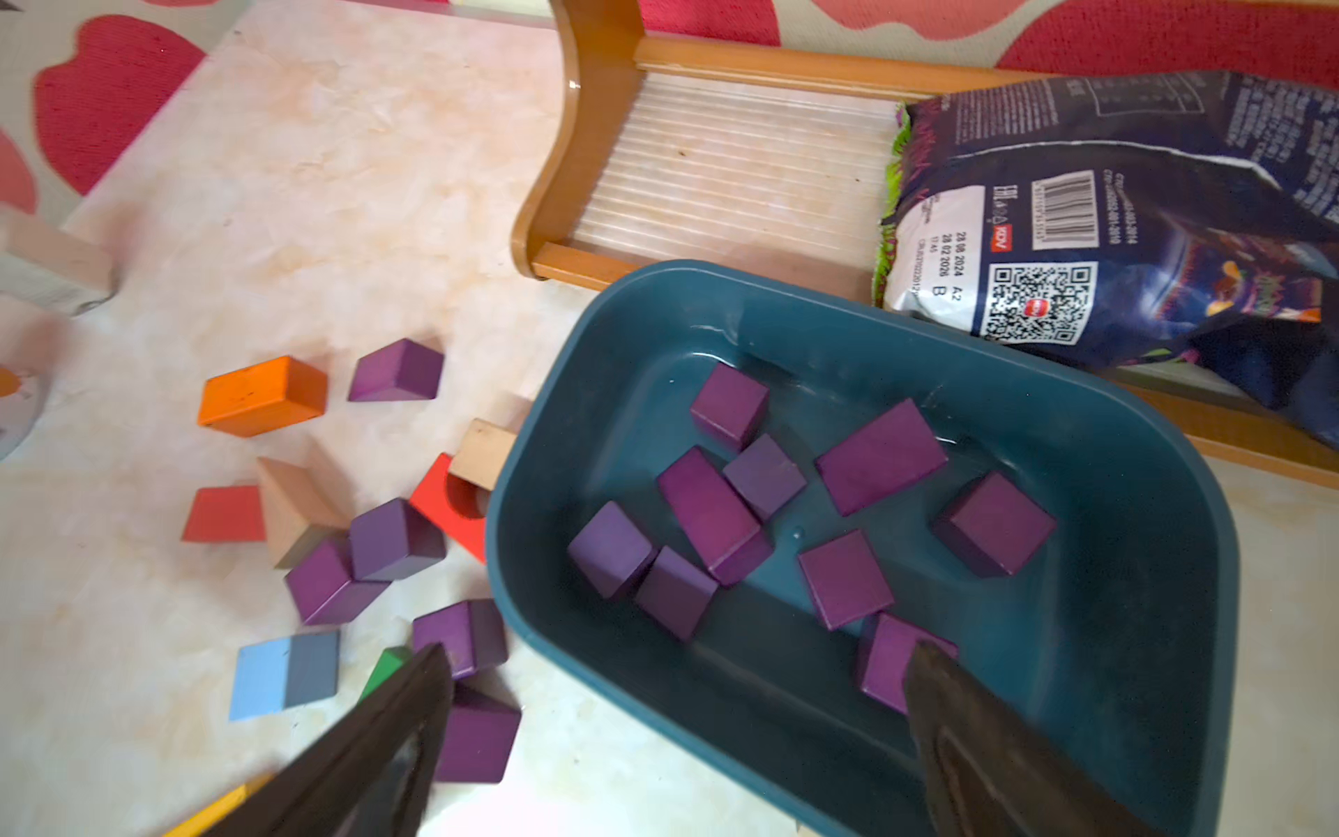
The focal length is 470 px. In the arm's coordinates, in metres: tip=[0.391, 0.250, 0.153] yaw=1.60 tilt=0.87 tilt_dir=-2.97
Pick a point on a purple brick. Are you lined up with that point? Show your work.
Purple brick: at (890, 455)
Where the gripper would land if lowered vertically: (722, 636)
Error right in the image ≈ 0.078 m
Error up in the image ≈ 0.071 m
Image right, in the arm's axes = (cos(yaw), sin(yaw)) = (cos(1.60), sin(1.60)) = (-0.029, 1.000)
Image up, in the arm's axes = (-sin(yaw), cos(yaw)) = (-1.000, -0.029)
Move = error right × image right + error up × image up = 0.078 × (-0.029, 1.000) + 0.071 × (-1.000, -0.029) = (-0.073, 0.076) m
Target = tip + move = (0.391, 0.250) + (-0.073, 0.076) = (0.318, 0.326) m
Length of the move = √((-0.073)² + 0.076²) = 0.105 m
Lined up (within 0.02 m)? 0.105 ≥ 0.02, so no
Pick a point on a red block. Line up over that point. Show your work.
Red block: at (225, 518)
Where the gripper would land if lowered vertically: (722, 636)
Error right in the image ≈ -0.286 m
Error up in the image ≈ 0.054 m
Image right, in the arm's axes = (cos(yaw), sin(yaw)) = (cos(1.60), sin(1.60)) = (-0.029, 1.000)
Image up, in the arm's axes = (-sin(yaw), cos(yaw)) = (-1.000, -0.029)
Move = error right × image right + error up × image up = -0.286 × (-0.029, 1.000) + 0.054 × (-1.000, -0.029) = (-0.046, -0.288) m
Target = tip + move = (0.391, 0.250) + (-0.046, -0.288) = (0.345, -0.038) m
Length of the move = √((-0.046)² + (-0.288)²) = 0.292 m
Lined up to begin with (within 0.02 m)? 0.292 ≥ 0.02, so no
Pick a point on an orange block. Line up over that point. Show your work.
Orange block: at (267, 396)
Where the gripper would land if lowered vertically: (722, 636)
Error right in the image ≈ -0.264 m
Error up in the image ≈ 0.118 m
Image right, in the arm's axes = (cos(yaw), sin(yaw)) = (cos(1.60), sin(1.60)) = (-0.029, 1.000)
Image up, in the arm's axes = (-sin(yaw), cos(yaw)) = (-1.000, -0.029)
Move = error right × image right + error up × image up = -0.264 × (-0.029, 1.000) + 0.118 × (-1.000, -0.029) = (-0.110, -0.267) m
Target = tip + move = (0.391, 0.250) + (-0.110, -0.267) = (0.281, -0.017) m
Length of the move = √((-0.110)² + (-0.267)²) = 0.289 m
Lined up to begin with (within 0.02 m)? 0.289 ≥ 0.02, so no
